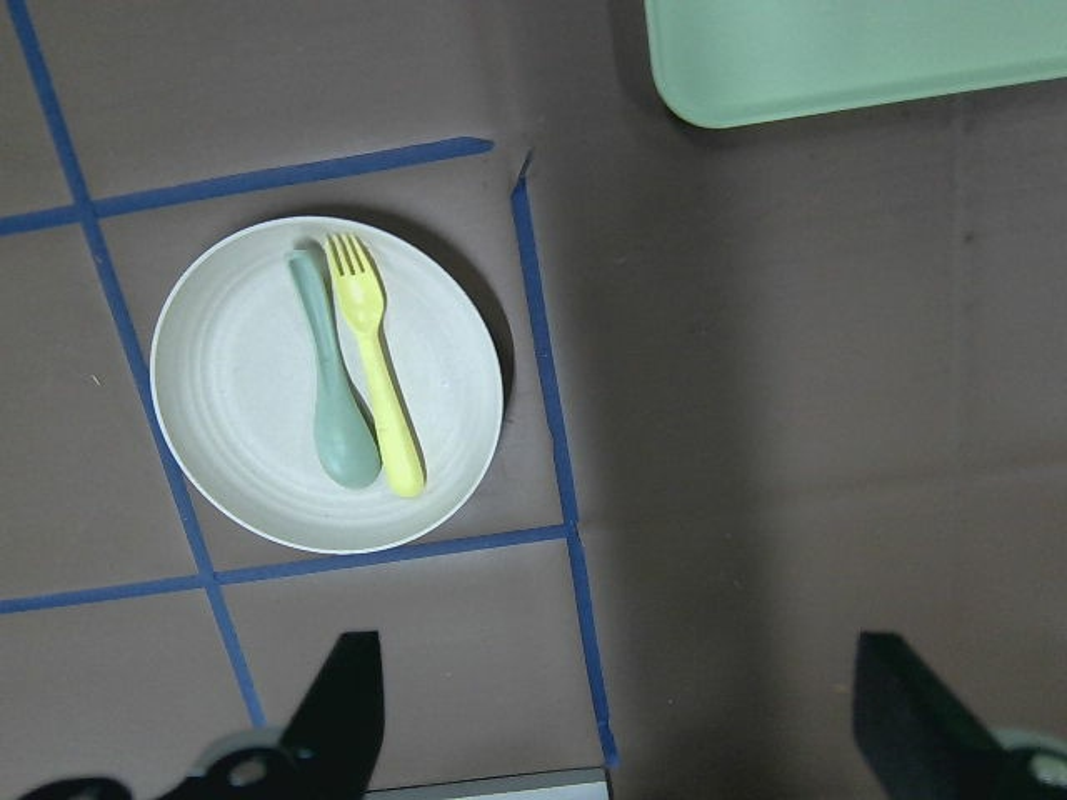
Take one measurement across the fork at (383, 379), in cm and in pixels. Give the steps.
Physical size ≈ 16.0 cm
Opposite edges: (343, 235), (416, 495)
Size in the image = √((416 - 343)² + (495 - 235)²) = 270 px
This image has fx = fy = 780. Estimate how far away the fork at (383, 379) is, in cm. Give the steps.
Depth = focal length · physical size / size in the image = 780 · 16.0 / 270 = 46.2 cm
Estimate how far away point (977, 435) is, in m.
0.475
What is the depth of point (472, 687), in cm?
53.8
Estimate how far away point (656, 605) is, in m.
0.515
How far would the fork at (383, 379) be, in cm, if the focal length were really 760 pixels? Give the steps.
Depth = focal length · physical size / size in the image = 760 · 16.0 / 270 = 45.0 cm
